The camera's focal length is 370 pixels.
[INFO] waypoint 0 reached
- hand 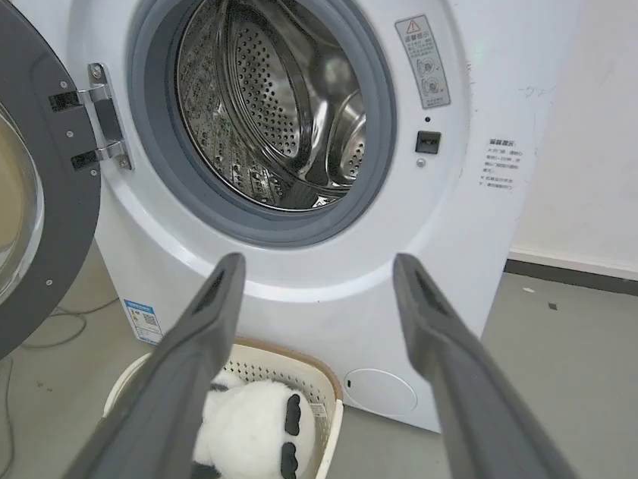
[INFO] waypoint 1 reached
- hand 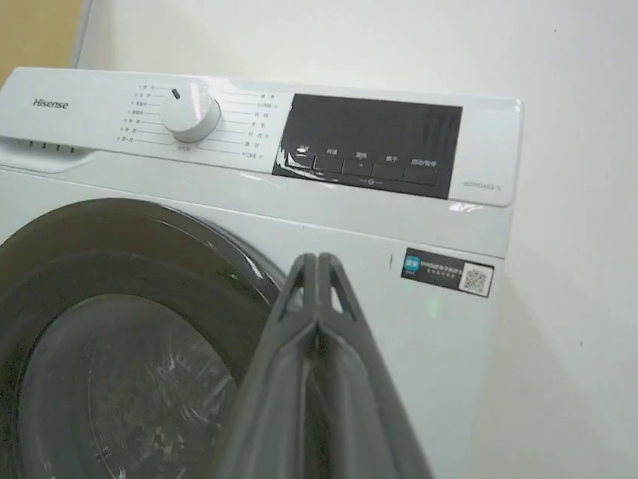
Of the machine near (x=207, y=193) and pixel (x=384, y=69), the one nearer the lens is the machine near (x=207, y=193).
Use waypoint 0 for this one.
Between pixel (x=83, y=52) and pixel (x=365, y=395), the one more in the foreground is pixel (x=83, y=52).
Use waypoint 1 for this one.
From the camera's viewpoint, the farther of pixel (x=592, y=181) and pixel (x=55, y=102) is pixel (x=592, y=181).
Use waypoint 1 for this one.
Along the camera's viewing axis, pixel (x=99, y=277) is 34cm out.
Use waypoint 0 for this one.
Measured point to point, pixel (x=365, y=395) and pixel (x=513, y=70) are 49cm apart.
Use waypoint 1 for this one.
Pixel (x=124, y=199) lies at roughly 34cm from the camera.
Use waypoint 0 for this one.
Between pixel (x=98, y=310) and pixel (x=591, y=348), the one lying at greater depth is pixel (x=98, y=310).
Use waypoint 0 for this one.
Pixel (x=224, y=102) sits 80cm from the camera.
